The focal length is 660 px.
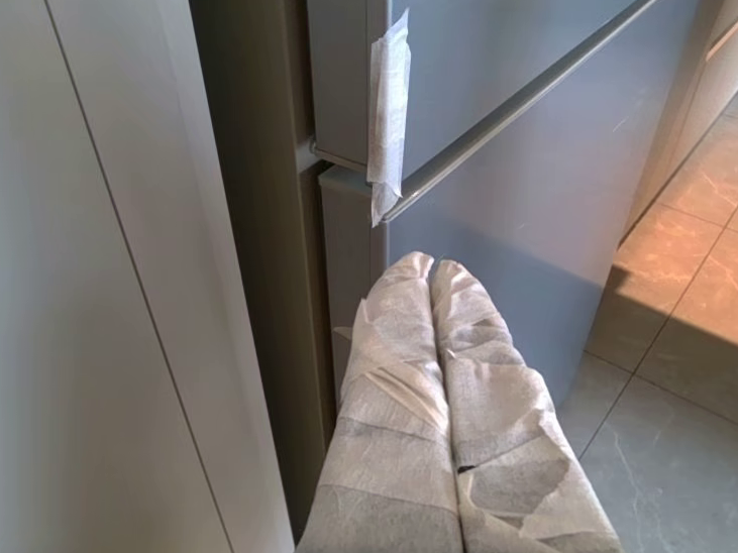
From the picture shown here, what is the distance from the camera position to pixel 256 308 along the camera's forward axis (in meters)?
0.47

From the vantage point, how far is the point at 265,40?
1.088ft

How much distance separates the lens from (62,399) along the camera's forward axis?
33.6cm

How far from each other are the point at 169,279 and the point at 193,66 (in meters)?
0.11

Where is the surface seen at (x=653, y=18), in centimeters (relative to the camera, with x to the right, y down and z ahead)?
(26.8, -24.4, 64.5)

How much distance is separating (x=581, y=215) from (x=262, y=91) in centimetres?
47.1

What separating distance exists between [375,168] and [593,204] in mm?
477

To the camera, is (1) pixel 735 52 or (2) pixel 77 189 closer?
(2) pixel 77 189

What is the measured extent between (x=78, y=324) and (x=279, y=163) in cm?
13.8

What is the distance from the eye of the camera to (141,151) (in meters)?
0.31

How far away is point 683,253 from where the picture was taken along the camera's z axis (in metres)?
1.55

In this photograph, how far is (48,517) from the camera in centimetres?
36.7

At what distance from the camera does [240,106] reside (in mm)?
365

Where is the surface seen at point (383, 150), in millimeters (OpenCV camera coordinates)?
(6, -62, 332)

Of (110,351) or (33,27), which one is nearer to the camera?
(33,27)

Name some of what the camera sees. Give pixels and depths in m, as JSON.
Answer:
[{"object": "floor", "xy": [733, 511], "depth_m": 1.074}]

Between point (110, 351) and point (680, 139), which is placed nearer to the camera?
point (110, 351)

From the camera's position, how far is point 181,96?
31.9cm
